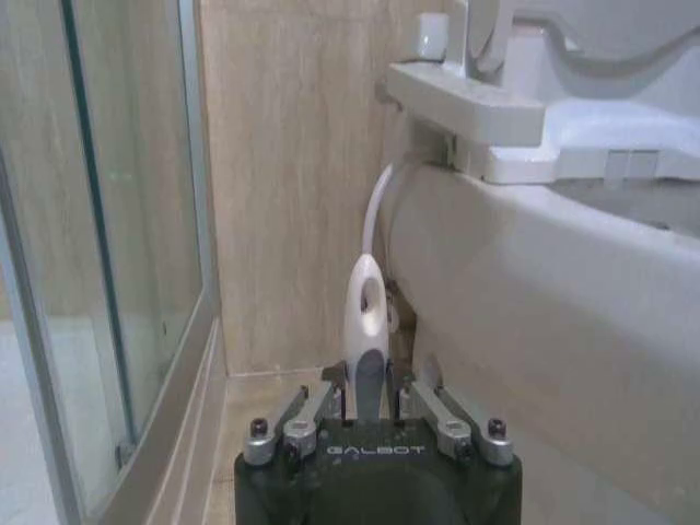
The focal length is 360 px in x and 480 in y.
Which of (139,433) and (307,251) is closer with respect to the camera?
(139,433)

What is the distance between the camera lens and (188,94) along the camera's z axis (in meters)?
0.66

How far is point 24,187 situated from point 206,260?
0.45 meters

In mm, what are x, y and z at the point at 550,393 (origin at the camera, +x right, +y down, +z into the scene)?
(198, 93, 347)

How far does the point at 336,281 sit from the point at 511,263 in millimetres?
467

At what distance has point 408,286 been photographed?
0.61m

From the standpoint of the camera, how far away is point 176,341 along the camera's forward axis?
0.63 metres

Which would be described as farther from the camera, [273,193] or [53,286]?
[273,193]

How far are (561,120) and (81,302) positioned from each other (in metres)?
0.56

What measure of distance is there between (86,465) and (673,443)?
1.647ft

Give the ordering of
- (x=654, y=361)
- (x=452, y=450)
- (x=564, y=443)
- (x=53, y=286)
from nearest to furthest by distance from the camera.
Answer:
1. (x=452, y=450)
2. (x=654, y=361)
3. (x=53, y=286)
4. (x=564, y=443)

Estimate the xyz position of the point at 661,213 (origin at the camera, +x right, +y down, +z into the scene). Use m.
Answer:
(0.424, -0.055, 0.477)

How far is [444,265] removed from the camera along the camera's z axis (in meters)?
0.49

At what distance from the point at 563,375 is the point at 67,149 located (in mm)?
477

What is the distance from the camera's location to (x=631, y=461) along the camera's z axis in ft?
0.96

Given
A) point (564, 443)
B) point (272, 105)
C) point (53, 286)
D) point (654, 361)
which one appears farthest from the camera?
point (272, 105)

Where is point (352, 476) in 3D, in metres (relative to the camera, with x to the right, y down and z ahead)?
(0.001, 0.052, 0.117)

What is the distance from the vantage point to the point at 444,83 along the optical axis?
14.48 inches

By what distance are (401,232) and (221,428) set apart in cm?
42.4

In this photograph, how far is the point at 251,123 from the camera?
2.283 feet

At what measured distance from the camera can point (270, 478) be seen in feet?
0.39

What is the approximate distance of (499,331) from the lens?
1.293ft

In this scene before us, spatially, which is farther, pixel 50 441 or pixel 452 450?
pixel 50 441
